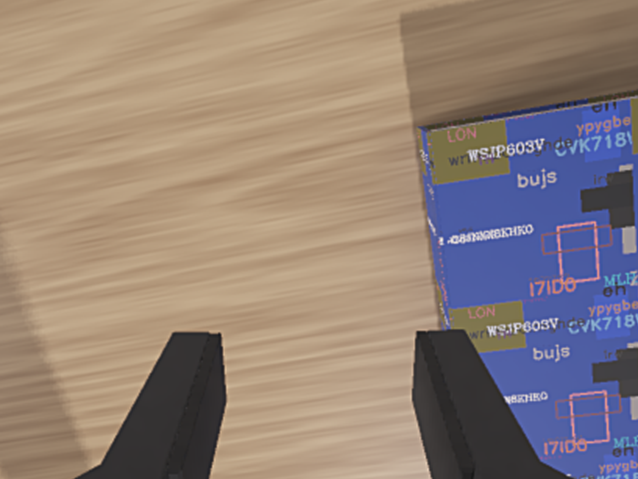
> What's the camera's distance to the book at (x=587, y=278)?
The distance from the camera to the book at (x=587, y=278) comes out to 7.4 inches.
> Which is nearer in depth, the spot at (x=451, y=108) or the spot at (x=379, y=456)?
In this photo, of the spot at (x=451, y=108) and the spot at (x=379, y=456), the one closer to the camera is the spot at (x=451, y=108).
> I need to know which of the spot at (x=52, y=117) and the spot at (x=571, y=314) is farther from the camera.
Looking at the spot at (x=52, y=117) and the spot at (x=571, y=314), the one further back is the spot at (x=52, y=117).
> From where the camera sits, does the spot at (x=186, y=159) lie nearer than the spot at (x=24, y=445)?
Yes.
